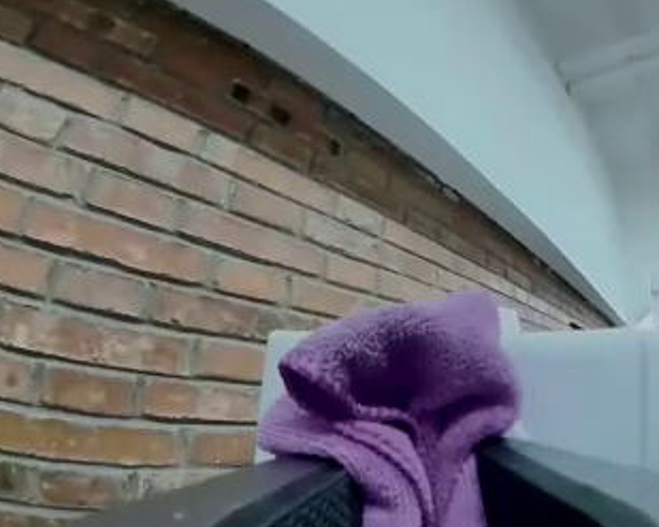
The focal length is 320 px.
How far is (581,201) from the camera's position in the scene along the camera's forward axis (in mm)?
1304

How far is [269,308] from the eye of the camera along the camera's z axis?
1.624 ft

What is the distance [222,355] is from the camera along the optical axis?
1.453 ft

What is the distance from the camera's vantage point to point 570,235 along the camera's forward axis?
1070 mm

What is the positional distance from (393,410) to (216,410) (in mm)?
413

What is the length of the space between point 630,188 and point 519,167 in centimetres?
283.9

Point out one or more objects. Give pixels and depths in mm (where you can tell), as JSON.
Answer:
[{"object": "cloth", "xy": [416, 476], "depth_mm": 72}, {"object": "microwave", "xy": [628, 389]}]

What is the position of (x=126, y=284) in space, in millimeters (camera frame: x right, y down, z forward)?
(-254, 24, 394)

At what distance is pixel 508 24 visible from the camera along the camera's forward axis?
105.4 centimetres

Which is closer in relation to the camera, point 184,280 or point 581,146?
point 184,280

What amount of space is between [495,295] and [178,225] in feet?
2.790

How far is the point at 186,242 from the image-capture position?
445mm

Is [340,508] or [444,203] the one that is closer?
[340,508]

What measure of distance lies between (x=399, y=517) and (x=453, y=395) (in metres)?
0.036

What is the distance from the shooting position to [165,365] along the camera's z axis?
0.399m

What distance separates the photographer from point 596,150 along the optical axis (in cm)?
196.4

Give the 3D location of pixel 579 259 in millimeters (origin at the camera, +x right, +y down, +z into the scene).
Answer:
(1052, -30, 1109)
